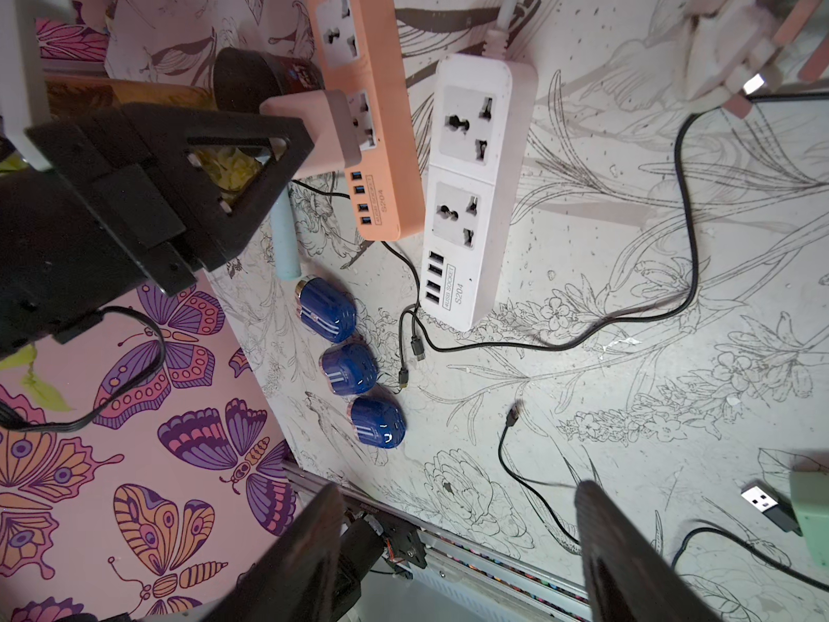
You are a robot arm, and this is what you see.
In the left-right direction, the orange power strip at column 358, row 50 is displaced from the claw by 6.5 centimetres left.
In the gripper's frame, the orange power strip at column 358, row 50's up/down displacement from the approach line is 12.3 centimetres up.
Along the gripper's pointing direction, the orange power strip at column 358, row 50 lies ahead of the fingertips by 20.0 centimetres.
